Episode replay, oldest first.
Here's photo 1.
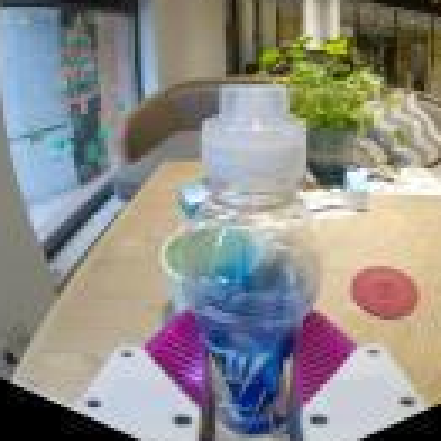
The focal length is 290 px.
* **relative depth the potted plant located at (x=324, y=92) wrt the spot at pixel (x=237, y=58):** -11.2 ft.
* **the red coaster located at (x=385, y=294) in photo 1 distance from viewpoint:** 1.0 ft.
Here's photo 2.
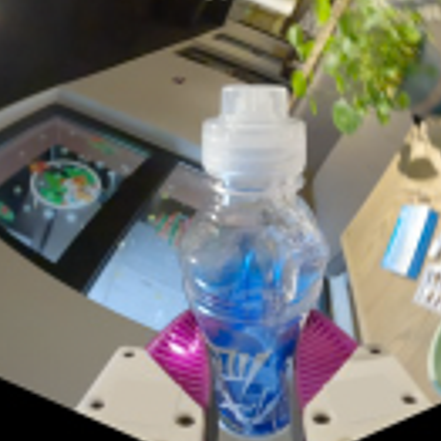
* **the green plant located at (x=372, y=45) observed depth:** 1.1 ft.
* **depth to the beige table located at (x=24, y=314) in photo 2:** 2.2 ft.
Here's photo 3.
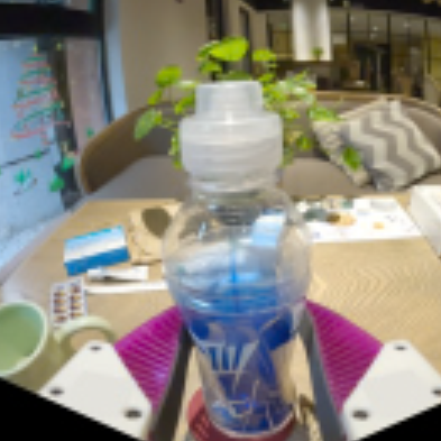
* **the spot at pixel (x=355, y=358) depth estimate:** 0.3 ft.
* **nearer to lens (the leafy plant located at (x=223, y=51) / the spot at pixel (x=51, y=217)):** The leafy plant located at (x=223, y=51).
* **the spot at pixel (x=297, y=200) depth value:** 1.8 ft.
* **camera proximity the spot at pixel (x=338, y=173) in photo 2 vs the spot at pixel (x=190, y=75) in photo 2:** The spot at pixel (x=338, y=173) in photo 2.
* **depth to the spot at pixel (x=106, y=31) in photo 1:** 4.1 ft.
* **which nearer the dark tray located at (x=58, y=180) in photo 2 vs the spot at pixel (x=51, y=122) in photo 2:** The dark tray located at (x=58, y=180) in photo 2.
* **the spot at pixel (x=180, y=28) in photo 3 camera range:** 7.5 ft.
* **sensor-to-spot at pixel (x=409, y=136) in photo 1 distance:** 3.8 ft.
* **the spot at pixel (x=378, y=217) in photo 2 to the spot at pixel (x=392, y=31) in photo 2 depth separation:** 0.7 ft.
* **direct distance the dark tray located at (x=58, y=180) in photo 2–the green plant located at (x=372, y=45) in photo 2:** 4.6 ft.
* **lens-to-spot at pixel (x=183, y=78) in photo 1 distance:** 6.9 ft.
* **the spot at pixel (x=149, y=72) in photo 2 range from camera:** 8.3 ft.
